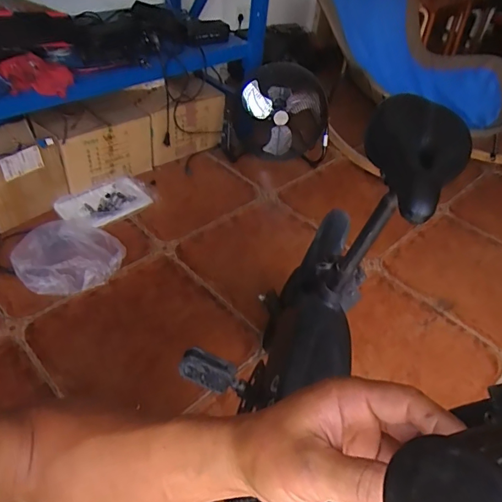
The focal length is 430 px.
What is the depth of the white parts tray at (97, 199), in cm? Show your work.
Edge pixels: (62, 218), (147, 189)
Real size ≈ 31.2 cm
Size in the image = √((147 - 62)² + (218 - 189)²) = 90 px
Depth = focal length · real size / size in the image = 430 · 31.2 / 90 = 149.1 cm
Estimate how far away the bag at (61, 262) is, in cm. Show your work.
Edge pixels: (10, 255), (125, 255)
Real size ≈ 34.3 cm
Size in the image = 125 - 10 = 115 px
Depth = focal length · real size / size in the image = 430 · 34.3 / 115 = 128.3 cm
